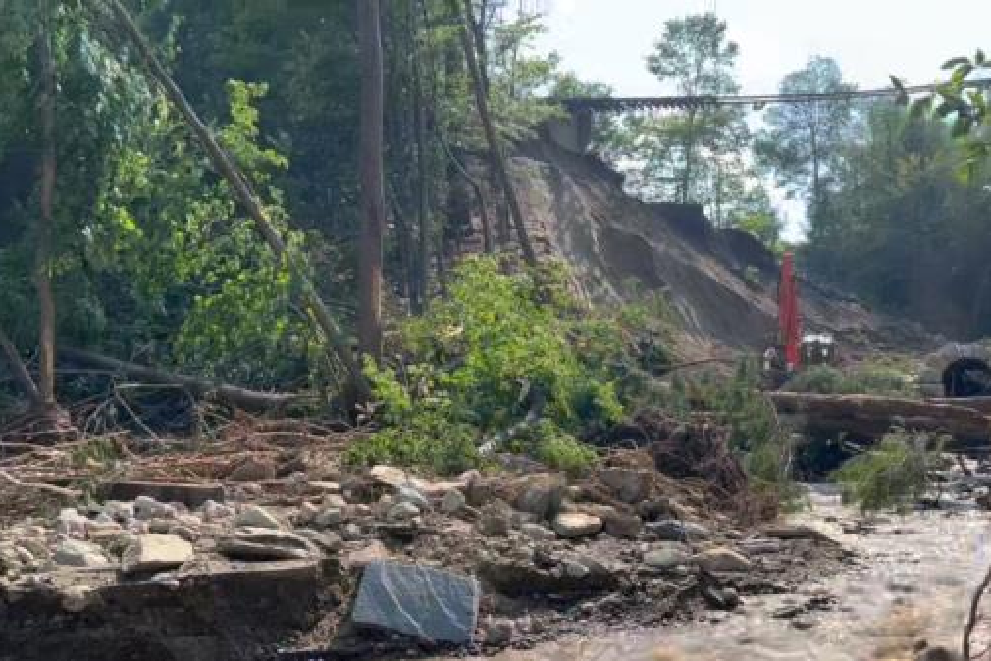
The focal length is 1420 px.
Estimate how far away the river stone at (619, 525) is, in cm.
935.9
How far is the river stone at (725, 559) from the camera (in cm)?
885.9
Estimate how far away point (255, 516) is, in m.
8.03
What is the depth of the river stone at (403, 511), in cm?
864.1
